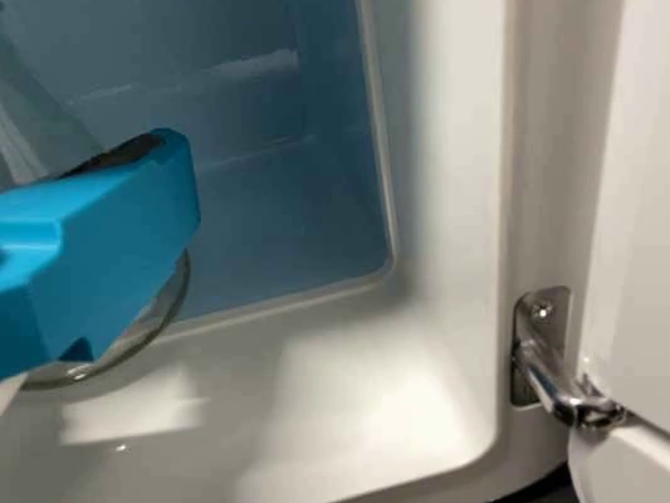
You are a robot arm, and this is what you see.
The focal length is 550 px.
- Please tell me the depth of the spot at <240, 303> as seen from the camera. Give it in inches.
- 7.9in from the camera.
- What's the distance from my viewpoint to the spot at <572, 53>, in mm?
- 84mm.
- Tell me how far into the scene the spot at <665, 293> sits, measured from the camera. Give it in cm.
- About 8.8cm from the camera.
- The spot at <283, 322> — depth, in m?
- The depth is 0.191m.
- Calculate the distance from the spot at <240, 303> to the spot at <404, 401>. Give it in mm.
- About 74mm.
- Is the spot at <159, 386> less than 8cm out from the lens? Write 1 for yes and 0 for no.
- 0
